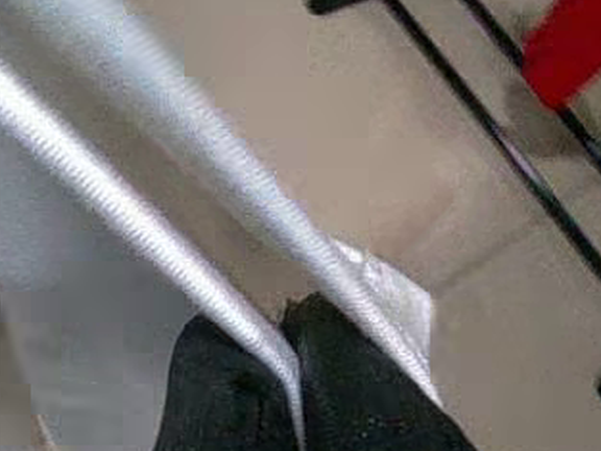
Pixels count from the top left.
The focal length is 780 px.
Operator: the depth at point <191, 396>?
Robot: about 2.7 inches
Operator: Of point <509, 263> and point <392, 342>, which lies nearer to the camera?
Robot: point <392, 342>
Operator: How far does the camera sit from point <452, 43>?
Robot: about 44.2 inches
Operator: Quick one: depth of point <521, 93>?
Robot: about 44.4 inches
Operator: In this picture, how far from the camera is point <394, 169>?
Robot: about 38.6 inches
